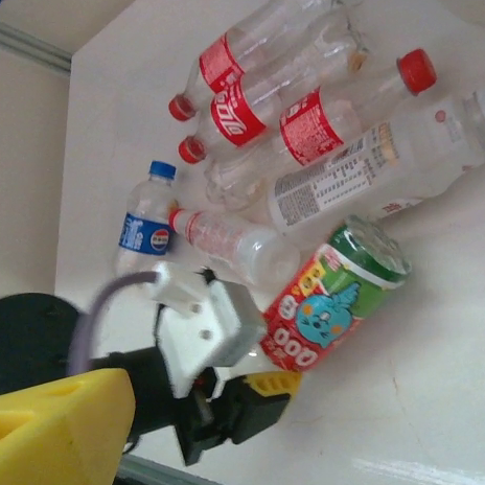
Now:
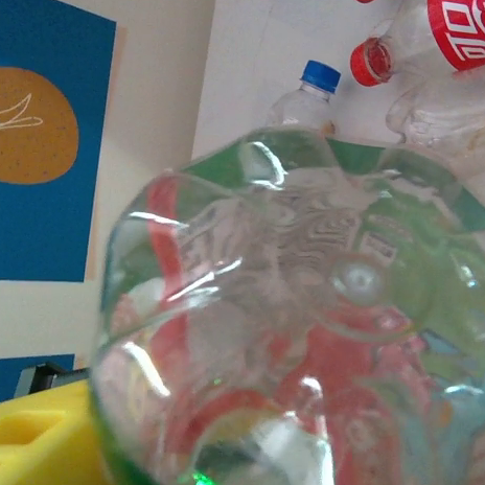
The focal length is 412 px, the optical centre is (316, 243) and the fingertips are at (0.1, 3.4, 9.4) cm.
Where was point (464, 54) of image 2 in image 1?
[231, 131]
